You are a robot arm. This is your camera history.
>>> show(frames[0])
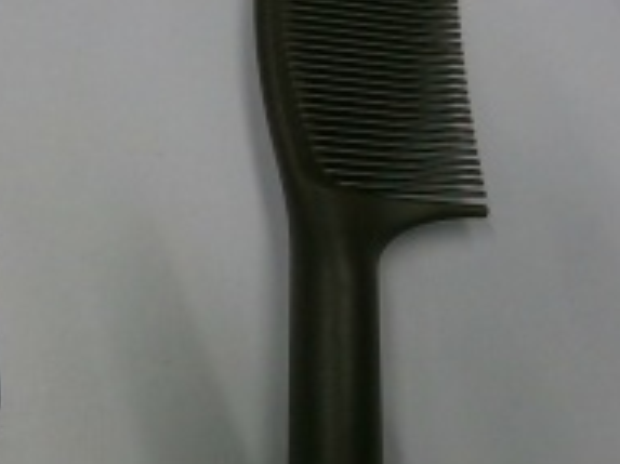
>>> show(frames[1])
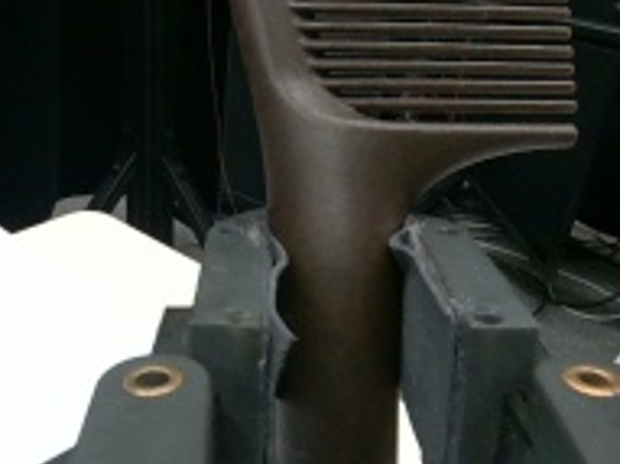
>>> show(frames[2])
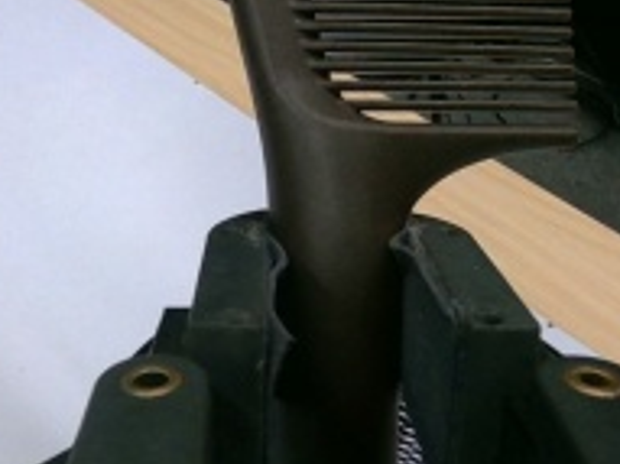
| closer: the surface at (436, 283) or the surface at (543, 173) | the surface at (436, 283) |
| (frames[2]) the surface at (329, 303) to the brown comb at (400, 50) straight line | 35 millimetres |
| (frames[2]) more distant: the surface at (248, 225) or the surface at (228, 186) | the surface at (228, 186) |
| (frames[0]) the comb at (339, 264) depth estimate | 149 millimetres |
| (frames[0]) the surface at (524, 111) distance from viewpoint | 179 millimetres |
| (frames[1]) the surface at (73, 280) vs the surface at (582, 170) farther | the surface at (582, 170) |
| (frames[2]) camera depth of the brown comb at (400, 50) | 93 millimetres |
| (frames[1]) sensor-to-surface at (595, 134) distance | 1443 millimetres |
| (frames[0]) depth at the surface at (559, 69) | 183 millimetres |
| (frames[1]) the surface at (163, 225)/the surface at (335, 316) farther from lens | the surface at (163, 225) |
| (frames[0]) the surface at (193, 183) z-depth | 164 millimetres |
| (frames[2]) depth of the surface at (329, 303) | 94 millimetres |
